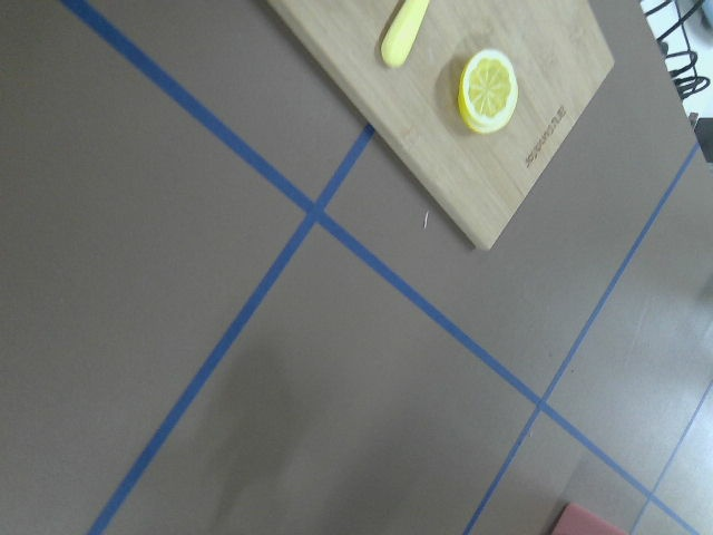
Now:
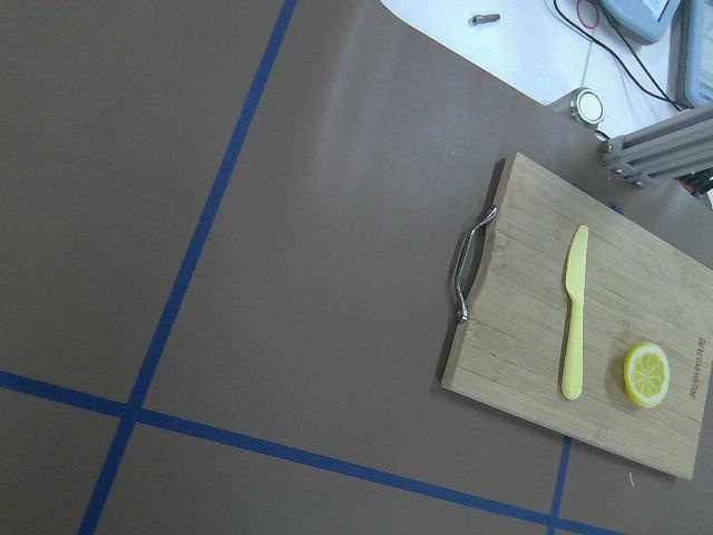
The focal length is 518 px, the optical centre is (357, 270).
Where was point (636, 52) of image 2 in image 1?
out of view
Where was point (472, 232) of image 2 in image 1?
out of view
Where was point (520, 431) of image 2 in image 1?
[311, 80]
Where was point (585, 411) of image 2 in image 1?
[401, 96]
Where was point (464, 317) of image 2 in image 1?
out of view
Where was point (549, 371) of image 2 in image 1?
[374, 16]
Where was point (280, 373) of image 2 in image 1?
out of view
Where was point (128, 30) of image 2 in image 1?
out of view
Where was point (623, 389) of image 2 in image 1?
[454, 99]
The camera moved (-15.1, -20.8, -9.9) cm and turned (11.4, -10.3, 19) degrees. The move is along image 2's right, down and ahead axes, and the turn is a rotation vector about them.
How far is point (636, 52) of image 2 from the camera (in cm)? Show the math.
Match in image 1: out of view, so can't triangulate
Depth ≈ 76.8 cm
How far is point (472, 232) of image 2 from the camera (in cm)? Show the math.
Match in image 1: out of view, so can't triangulate
Depth ≈ 48.3 cm
